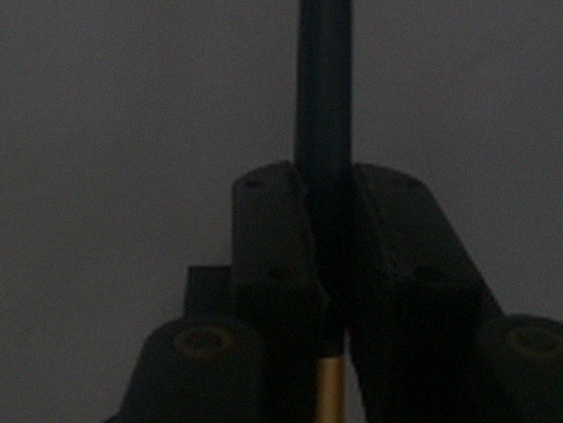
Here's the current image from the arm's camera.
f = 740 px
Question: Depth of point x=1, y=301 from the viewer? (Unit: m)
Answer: 0.128 m.

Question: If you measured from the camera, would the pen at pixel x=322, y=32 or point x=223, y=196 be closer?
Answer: The pen at pixel x=322, y=32, by the look of it.

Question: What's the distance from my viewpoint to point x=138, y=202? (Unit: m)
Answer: Its depth is about 0.132 m.

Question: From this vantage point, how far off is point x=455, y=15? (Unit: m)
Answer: About 0.141 m.

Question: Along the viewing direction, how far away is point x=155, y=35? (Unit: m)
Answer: Looks like 0.132 m.

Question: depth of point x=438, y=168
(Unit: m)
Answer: I'd estimate 0.141 m.

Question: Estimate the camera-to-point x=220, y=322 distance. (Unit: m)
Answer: About 0.076 m.

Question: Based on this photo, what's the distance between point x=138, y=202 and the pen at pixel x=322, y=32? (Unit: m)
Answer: I get 0.052 m.

